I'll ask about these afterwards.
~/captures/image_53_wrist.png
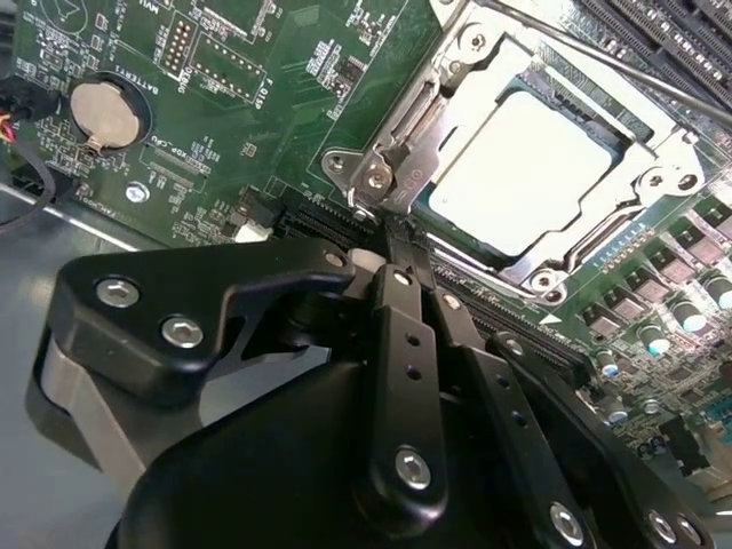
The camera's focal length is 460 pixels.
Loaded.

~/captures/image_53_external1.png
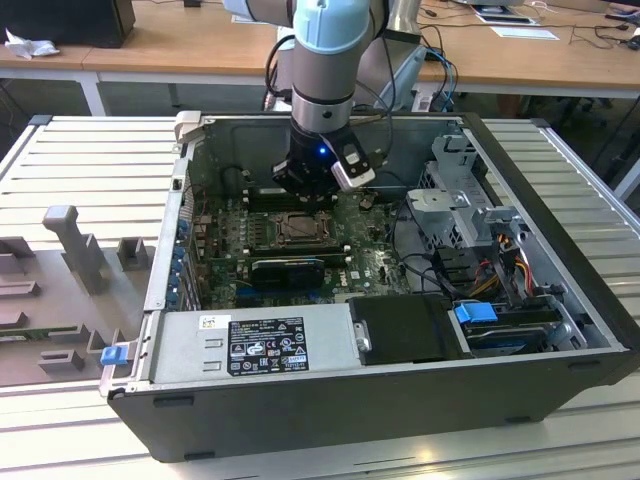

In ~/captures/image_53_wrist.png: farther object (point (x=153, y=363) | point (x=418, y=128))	point (x=418, y=128)
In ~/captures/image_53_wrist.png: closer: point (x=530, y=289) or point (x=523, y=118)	point (x=523, y=118)
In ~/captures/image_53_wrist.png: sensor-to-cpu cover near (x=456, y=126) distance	127 millimeters
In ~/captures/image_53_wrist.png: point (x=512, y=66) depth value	118 millimeters
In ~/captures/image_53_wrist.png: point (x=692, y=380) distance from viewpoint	192 millimeters
